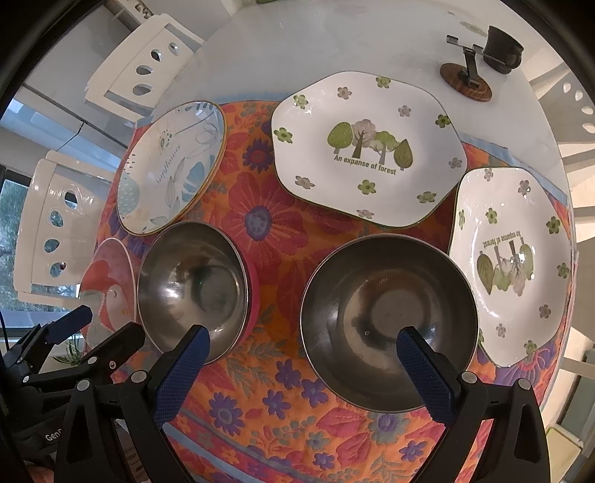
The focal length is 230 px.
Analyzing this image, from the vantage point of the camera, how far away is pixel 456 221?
16.2 centimetres

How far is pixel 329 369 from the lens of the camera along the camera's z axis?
16.7cm

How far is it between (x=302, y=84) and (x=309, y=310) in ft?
1.055

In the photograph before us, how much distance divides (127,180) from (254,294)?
0.304m

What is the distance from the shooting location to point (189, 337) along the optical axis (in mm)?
91

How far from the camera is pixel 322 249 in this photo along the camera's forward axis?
219 mm

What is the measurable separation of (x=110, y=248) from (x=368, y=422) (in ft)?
1.192

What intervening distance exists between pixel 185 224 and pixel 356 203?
0.505 feet

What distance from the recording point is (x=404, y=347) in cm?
9.9

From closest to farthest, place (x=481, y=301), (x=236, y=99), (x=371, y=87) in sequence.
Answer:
(x=481, y=301) → (x=371, y=87) → (x=236, y=99)

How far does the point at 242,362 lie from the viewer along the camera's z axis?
0.224 m

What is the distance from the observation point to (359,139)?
22.1 centimetres

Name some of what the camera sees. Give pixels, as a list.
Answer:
- dark cup [502,48]
- wooden disc [467,84]

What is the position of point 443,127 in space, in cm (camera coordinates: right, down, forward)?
(15.9, -15.0, 18.6)

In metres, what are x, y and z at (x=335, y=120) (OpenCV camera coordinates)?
(0.040, -0.163, 0.226)

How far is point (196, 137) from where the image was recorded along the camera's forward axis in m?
0.267

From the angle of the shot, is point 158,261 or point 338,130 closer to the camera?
point 158,261

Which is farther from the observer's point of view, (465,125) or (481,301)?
(465,125)
